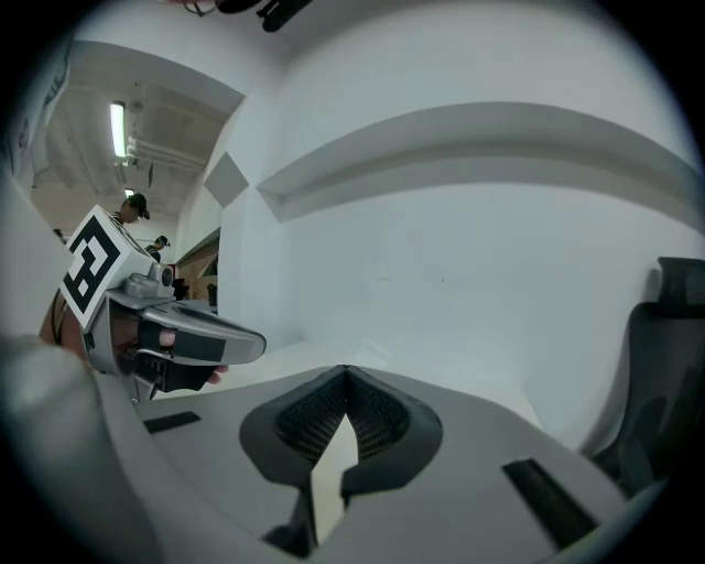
### Does the gap between the lens and point (268, 138) exceed 50 in? Return a boolean.
false

### Point (216, 272) or point (208, 183), which one's closer? Reply in plain English.
Point (208, 183) is in front.

### What's the distance to point (438, 180) from the camera position, in inches? Reply in plain English.
That's 16.3 in.

### What's the camera's distance to point (424, 199), in inches? Reply in plain English.
I'd estimate 17.4 in.

